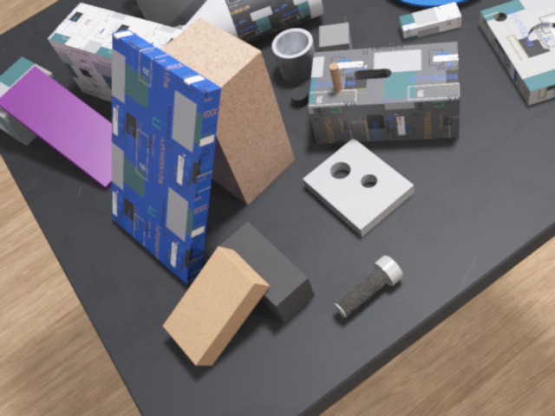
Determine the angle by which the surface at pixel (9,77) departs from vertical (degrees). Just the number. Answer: 90
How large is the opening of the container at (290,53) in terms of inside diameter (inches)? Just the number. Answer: 1.4
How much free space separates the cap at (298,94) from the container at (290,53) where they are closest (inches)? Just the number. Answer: 0.7
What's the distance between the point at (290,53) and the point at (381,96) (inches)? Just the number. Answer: 6.4
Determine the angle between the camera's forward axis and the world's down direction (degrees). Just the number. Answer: 35
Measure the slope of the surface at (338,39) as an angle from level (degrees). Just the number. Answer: 1
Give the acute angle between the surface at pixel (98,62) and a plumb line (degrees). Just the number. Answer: 0
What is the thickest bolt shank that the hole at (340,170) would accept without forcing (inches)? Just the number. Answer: 0.8
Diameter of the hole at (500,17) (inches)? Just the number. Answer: 0.6
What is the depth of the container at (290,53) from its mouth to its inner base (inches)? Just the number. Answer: 1.3
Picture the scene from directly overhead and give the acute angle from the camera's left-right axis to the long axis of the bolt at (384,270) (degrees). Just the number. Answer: 38
